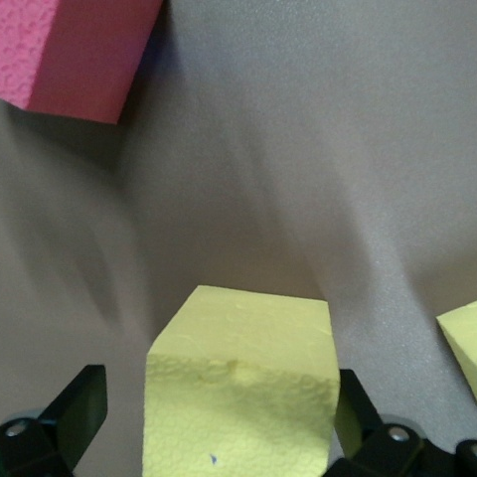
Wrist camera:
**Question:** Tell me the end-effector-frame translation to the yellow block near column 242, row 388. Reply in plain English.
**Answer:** In the tool frame, the yellow block near column 242, row 388 is offset from the fingertips by 1.0 cm to the right, 2.4 cm up and 4.9 cm back.

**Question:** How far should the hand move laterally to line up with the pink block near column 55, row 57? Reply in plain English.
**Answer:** The sideways correction needed to align the end effector with the pink block near column 55, row 57 is 4.5 cm to the left.

